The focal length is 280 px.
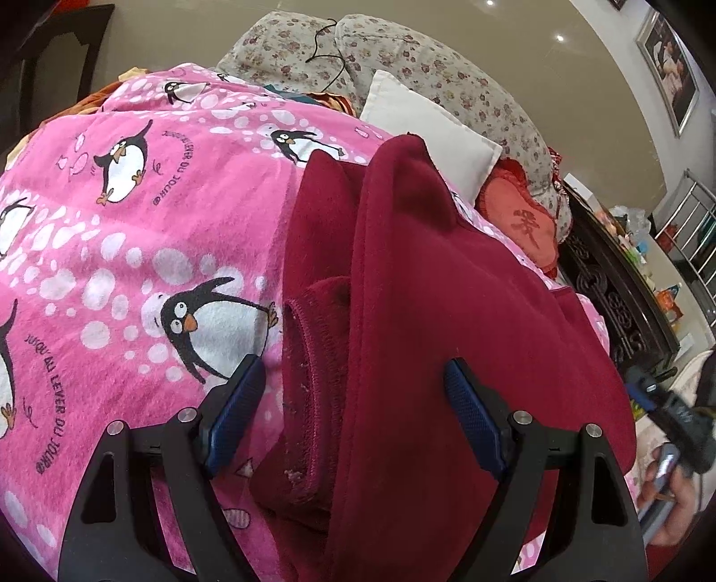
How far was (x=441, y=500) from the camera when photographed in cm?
8.9

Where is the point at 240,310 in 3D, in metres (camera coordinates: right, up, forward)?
(-0.047, -0.007, 0.106)

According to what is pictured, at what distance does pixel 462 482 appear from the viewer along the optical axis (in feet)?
0.316

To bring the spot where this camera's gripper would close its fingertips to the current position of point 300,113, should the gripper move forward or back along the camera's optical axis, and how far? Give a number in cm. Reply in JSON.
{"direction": "forward", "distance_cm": 4.1}

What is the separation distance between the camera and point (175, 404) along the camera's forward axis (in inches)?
3.16

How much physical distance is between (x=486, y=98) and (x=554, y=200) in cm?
47.9

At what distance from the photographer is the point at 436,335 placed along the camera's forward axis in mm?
109

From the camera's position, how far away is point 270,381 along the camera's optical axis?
4.20 inches

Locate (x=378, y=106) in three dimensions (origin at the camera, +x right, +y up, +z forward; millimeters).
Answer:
(55, 436, 537)

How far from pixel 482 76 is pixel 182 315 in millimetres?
922

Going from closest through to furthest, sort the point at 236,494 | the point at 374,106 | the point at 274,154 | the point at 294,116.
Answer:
the point at 236,494 < the point at 274,154 < the point at 294,116 < the point at 374,106

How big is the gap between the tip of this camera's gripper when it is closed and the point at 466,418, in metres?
0.060

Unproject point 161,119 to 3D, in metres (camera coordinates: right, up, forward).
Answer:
(-0.113, 0.102, 0.107)

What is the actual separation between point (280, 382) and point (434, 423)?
6.5 centimetres

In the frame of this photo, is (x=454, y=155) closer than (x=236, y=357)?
No

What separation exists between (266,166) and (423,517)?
17.7 cm

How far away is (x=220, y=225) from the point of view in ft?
0.340

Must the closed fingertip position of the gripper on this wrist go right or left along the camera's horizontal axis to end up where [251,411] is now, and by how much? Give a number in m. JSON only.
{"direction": "left", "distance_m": 0.039}

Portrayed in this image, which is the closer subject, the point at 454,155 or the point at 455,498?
the point at 455,498

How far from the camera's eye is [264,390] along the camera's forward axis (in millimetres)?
104

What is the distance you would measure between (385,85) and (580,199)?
109.8 cm

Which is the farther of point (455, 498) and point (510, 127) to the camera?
point (510, 127)

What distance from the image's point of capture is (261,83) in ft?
1.700

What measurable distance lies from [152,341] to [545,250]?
91.9cm

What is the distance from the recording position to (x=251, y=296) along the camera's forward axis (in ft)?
0.355

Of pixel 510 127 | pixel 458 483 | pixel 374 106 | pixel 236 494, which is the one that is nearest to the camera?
pixel 236 494

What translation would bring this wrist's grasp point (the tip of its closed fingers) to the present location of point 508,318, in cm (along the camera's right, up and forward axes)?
(8.8, 2.1, 1.0)
